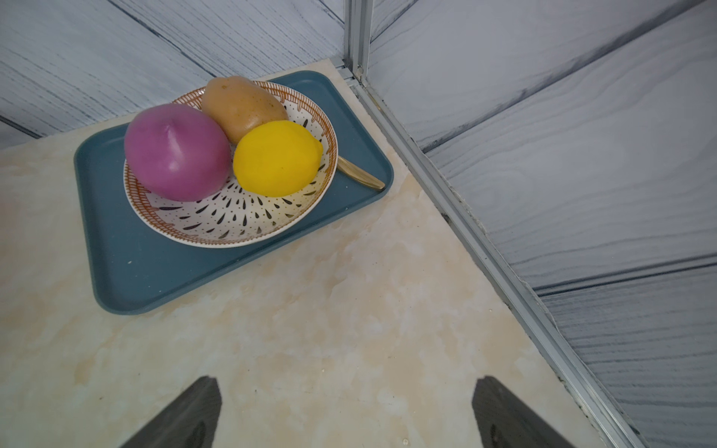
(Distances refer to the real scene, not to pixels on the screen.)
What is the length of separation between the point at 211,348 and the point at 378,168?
0.239m

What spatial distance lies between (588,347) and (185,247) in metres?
0.427

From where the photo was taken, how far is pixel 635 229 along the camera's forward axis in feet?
0.683

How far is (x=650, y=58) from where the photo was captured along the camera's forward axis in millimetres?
173

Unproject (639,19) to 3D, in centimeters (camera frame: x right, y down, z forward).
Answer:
(19.3, -13.5, 17.0)

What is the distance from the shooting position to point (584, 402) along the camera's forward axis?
0.721 ft

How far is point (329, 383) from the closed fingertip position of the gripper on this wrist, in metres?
0.136

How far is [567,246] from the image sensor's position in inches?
10.00

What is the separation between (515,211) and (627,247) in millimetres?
95

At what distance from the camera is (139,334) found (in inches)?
8.49

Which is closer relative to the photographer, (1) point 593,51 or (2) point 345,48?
(1) point 593,51

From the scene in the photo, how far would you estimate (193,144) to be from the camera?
210 millimetres

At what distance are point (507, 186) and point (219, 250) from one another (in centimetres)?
31.5

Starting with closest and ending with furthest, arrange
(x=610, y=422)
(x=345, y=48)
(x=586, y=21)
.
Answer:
1. (x=586, y=21)
2. (x=610, y=422)
3. (x=345, y=48)

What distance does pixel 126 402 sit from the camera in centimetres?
19.6

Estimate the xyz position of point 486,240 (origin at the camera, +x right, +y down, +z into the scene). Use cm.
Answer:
(15.7, 0.9, 29.8)

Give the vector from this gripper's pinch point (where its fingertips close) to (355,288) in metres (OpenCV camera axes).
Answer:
(0.000, 0.001, 0.149)

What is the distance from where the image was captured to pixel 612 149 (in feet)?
0.665

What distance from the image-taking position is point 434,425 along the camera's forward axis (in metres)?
0.203

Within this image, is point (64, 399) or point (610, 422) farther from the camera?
point (610, 422)

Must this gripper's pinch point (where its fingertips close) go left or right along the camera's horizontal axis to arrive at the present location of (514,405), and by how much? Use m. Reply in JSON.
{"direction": "right", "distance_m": 0.048}

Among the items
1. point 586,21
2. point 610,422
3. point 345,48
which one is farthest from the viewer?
point 345,48

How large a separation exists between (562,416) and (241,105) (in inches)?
15.18

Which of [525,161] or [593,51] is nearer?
[593,51]

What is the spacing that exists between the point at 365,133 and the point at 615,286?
0.957ft

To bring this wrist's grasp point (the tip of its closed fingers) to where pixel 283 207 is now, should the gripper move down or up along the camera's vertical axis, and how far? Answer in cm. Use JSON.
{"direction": "up", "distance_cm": 7.4}

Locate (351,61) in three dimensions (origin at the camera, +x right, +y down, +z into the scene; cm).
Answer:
(-0.6, -26.2, 41.4)
